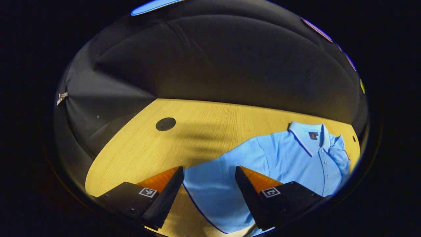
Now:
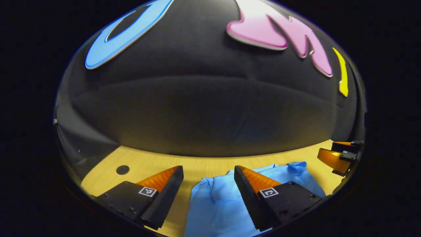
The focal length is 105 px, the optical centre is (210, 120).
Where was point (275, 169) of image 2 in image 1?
[323, 126]
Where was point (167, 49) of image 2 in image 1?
out of view
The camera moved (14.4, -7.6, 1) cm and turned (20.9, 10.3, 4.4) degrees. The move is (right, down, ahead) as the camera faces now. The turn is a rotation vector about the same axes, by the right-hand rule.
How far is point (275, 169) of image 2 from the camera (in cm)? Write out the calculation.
Same point in image 1: (323, 126)
Lens distortion: too large to triangulate
Depth by eye: about 20.6 cm
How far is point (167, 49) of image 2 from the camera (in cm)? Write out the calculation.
Same point in image 1: out of view, so can't triangulate
Depth by eye: about 12.0 cm
